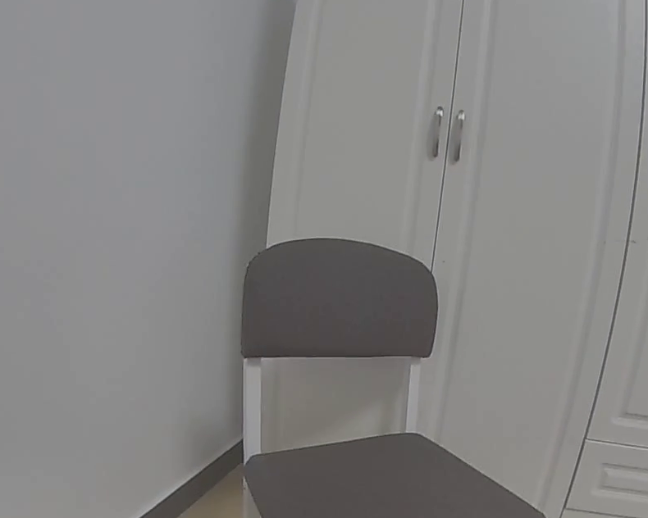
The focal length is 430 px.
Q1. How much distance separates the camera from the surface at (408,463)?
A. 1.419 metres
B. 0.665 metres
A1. B

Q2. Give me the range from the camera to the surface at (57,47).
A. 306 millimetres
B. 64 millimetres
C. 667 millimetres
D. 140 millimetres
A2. C

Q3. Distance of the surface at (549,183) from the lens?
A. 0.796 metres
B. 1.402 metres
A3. A

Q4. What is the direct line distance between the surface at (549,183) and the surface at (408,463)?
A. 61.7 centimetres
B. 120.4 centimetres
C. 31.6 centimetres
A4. A

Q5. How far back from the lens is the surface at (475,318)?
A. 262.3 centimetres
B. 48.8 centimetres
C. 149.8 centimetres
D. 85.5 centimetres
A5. D

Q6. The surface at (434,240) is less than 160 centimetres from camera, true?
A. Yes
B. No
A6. A

